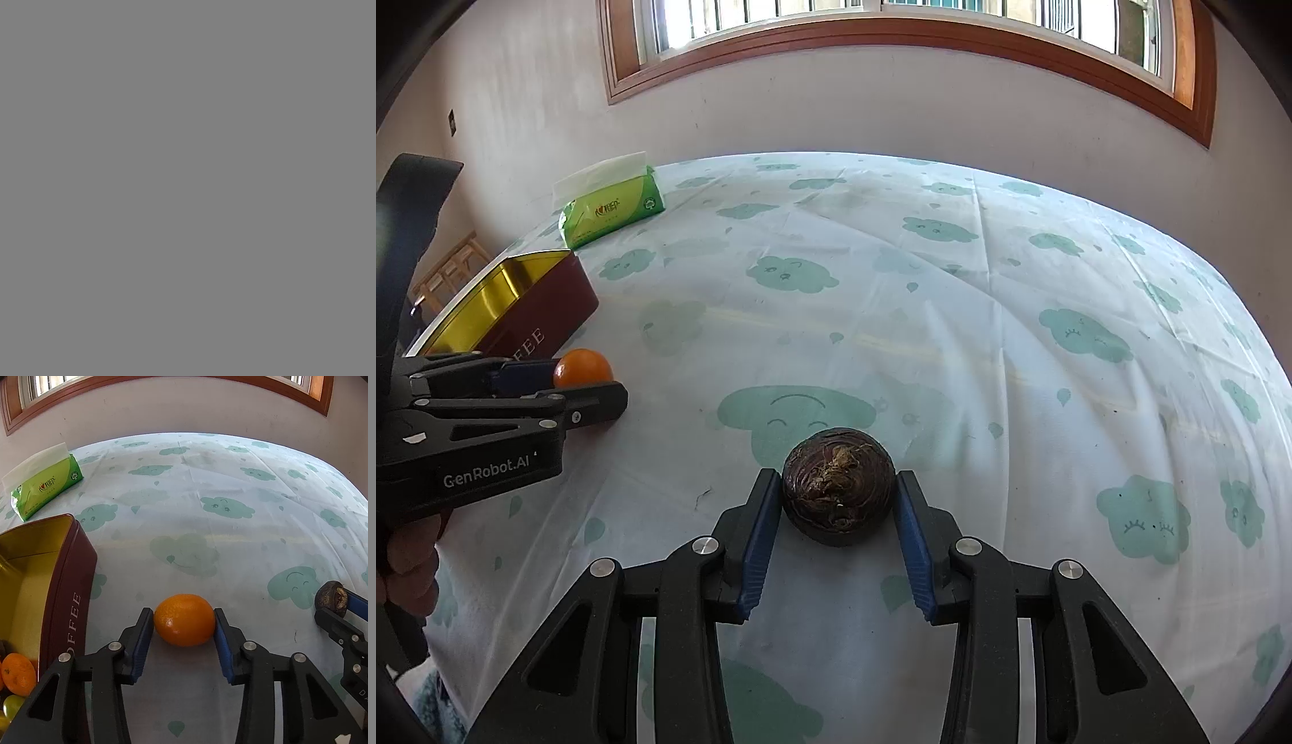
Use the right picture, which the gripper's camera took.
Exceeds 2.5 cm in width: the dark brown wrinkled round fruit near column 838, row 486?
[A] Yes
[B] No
A
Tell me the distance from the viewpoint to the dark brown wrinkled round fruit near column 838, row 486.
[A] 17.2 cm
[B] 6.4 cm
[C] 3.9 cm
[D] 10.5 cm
D
